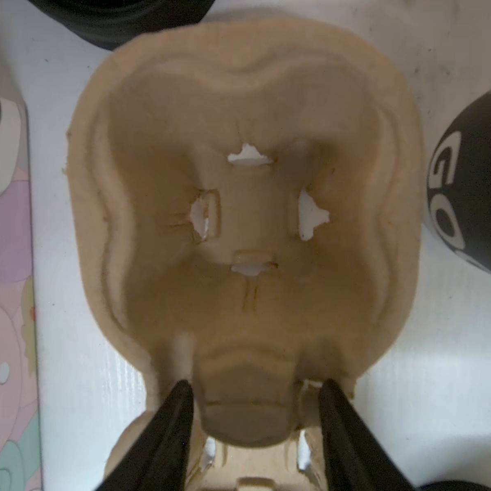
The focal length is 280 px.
* **the brown pulp cup carrier real width:** 10.4 centimeters
* **camera range to the brown pulp cup carrier:** 9.9 centimeters
